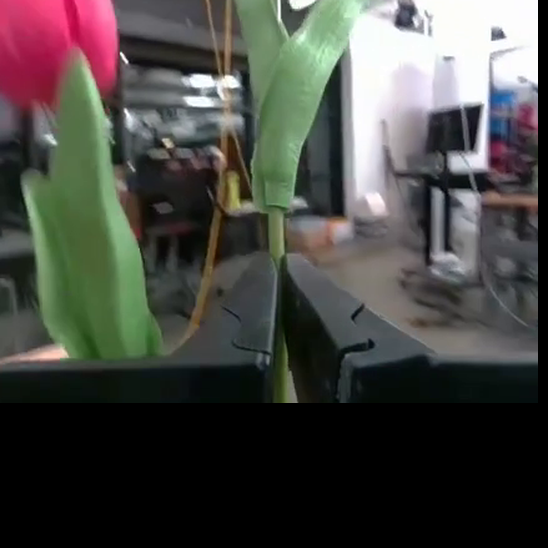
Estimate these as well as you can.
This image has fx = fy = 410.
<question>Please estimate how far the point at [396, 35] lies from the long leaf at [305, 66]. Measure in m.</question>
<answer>5.53m</answer>
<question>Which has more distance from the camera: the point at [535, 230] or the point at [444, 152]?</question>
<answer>the point at [444, 152]</answer>
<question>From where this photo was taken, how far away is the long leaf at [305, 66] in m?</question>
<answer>0.11m</answer>
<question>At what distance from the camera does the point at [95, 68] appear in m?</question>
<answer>0.10m</answer>
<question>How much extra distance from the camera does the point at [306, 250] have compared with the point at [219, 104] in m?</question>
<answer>0.63m</answer>
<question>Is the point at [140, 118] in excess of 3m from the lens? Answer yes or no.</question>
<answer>yes</answer>
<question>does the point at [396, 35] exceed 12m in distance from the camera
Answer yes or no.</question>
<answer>no</answer>
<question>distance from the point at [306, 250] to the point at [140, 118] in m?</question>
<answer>2.38m</answer>
